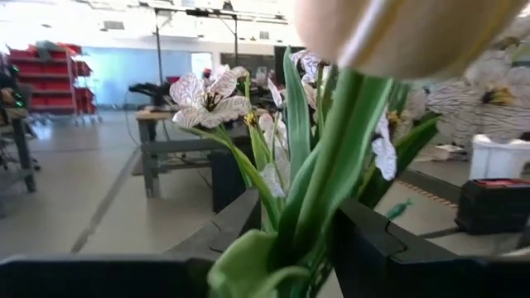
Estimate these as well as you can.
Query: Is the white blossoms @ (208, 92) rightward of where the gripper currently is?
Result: No.
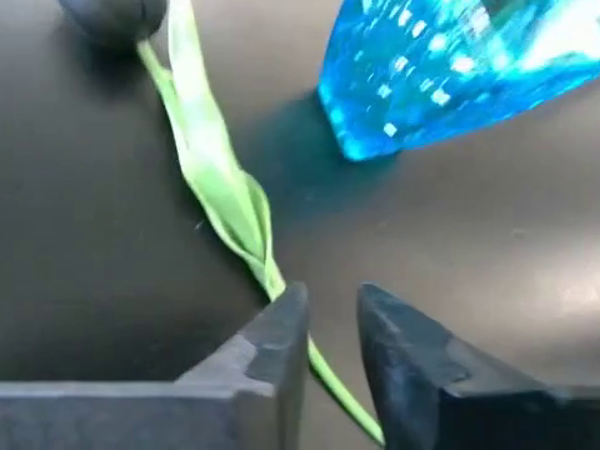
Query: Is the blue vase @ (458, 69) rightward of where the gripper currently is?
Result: Yes.
